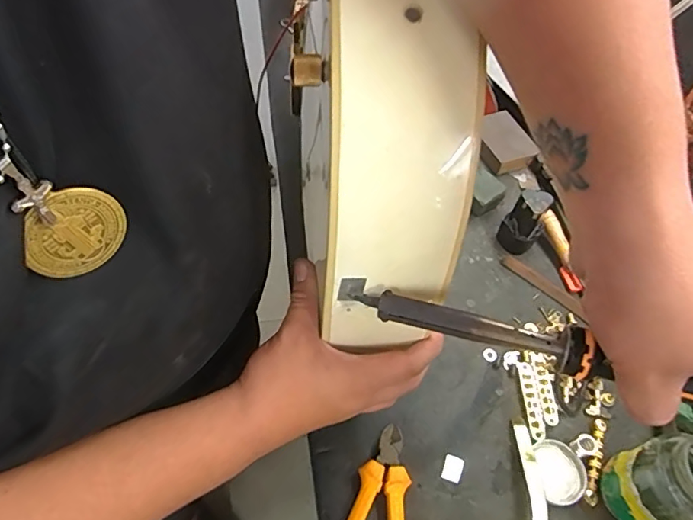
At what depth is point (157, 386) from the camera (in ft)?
1.003

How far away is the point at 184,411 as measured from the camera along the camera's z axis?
330mm

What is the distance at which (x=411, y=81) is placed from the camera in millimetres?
258

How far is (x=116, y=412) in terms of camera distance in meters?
0.296

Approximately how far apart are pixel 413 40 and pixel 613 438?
493mm

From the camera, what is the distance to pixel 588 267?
248 millimetres

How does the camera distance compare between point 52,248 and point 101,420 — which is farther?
point 101,420

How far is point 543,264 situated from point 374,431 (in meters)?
0.315

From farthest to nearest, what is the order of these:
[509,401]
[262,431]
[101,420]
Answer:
[509,401]
[262,431]
[101,420]

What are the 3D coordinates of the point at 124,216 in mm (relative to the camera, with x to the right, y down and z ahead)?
(-102, -20, 221)

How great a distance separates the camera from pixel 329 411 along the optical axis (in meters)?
0.359

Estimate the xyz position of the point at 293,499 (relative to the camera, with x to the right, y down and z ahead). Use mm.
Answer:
(-128, 570, 1157)

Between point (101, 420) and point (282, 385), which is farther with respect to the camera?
point (282, 385)

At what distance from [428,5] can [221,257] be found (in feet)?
0.590

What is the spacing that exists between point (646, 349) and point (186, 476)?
27.4 cm

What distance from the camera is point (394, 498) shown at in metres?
0.461

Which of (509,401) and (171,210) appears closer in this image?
(171,210)

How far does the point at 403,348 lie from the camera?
1.230 ft

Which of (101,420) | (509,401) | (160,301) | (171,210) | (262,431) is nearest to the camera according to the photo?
(171,210)

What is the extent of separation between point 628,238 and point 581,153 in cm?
4.4

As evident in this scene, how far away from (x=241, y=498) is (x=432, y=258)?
1041 millimetres

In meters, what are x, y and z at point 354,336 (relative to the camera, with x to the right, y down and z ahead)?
(0.006, 0.059, 0.375)

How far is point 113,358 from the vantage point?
25.6cm
